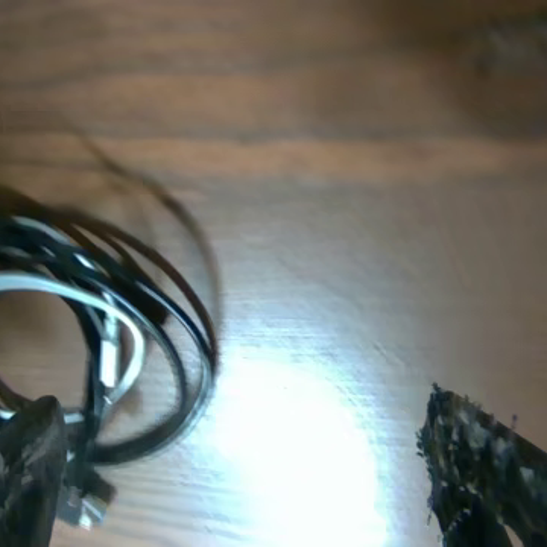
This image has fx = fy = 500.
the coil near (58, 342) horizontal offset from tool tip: 3.4 inches left
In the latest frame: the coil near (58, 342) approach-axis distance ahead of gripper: 5.1 inches
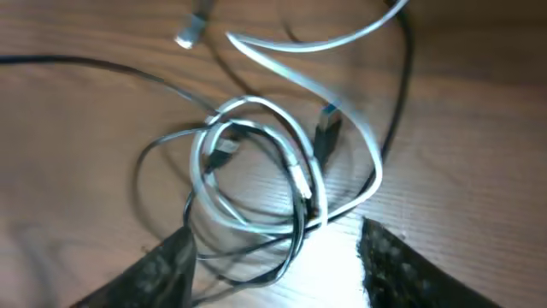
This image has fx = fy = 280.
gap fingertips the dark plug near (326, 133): 4.7 inches
